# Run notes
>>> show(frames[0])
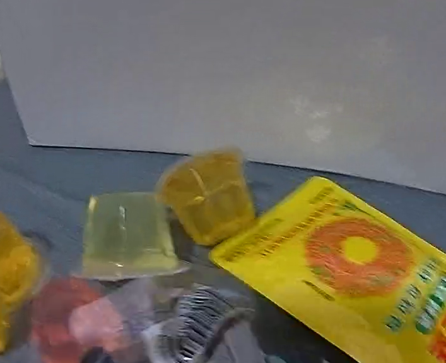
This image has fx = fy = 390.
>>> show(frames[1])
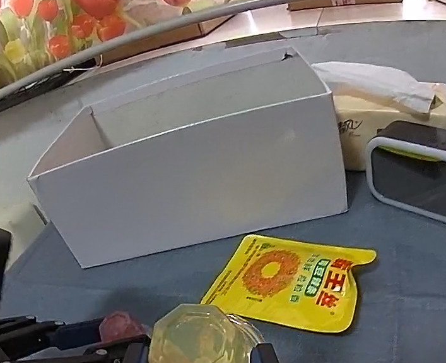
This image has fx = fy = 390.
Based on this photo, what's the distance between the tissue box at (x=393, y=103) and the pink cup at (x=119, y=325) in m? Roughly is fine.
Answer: ~0.31 metres
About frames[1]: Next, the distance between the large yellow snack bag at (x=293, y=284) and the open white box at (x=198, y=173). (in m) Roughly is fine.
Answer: ~0.12 metres
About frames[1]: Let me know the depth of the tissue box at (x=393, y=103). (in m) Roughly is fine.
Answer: ~0.35 metres
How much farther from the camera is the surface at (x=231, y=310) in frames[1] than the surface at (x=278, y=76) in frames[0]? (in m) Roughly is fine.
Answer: 0.10 metres
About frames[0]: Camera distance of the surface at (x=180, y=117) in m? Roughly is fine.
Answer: ~0.21 metres
